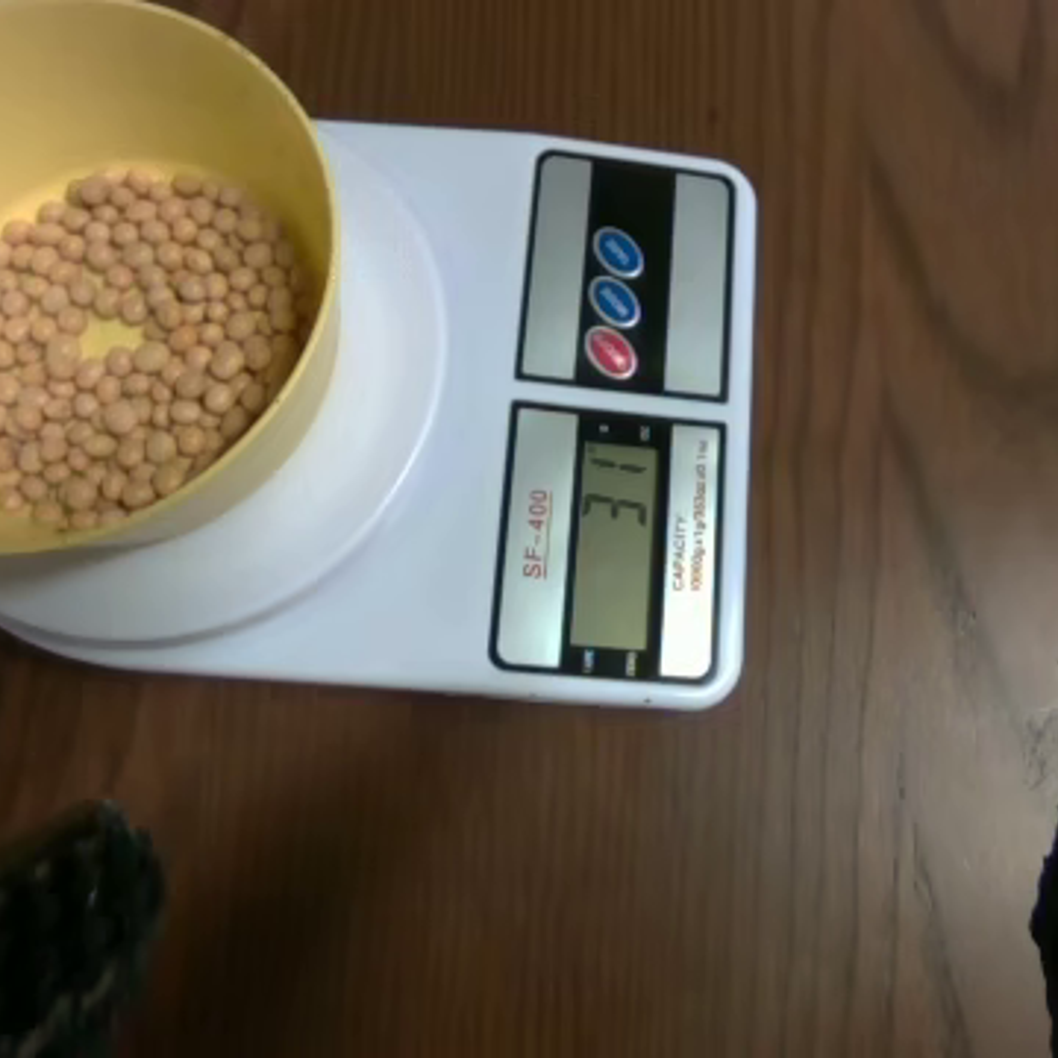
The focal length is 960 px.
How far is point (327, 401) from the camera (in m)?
0.219
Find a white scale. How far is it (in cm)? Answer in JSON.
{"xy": [486, 545], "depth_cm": 23.6}
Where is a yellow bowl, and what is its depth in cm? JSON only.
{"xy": [16, 98], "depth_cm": 21.3}
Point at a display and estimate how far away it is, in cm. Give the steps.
Location: (615, 465)
Edge pixels: (609, 646), (620, 444)
Span in pixels = √((620 − 609)² + (646 − 444)²) = 202 px
Actual span ≈ 5.2 cm
Distance from the camera = focal length × actual span / span in pixels = 960 × 5.2 / 202 = 24.7 cm
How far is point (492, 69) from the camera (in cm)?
29.4
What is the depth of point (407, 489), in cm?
23.7
